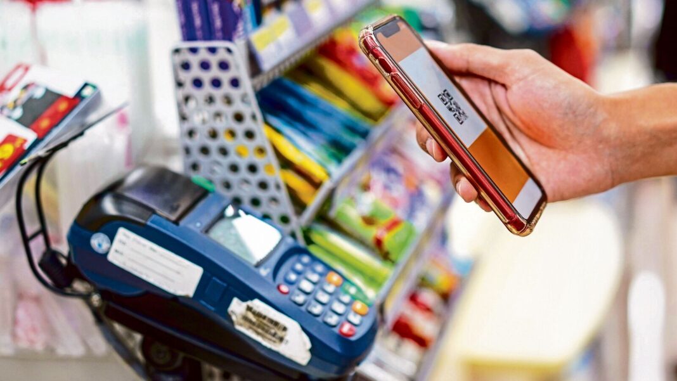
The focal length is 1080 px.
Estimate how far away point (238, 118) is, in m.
0.793
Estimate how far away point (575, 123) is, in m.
0.855
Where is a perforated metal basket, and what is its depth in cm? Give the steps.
Position in the image: (228, 129)
Edges: (187, 42), (297, 236)
Apparent size = sqrt((297 - 187)^2 + (236 - 42)^2) = 223 px
Physical size ≈ 16.3 cm
Depth = focal length * physical size / apparent size = 1080 * 16.3 / 223 = 78.9 cm
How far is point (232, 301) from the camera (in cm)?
70.4
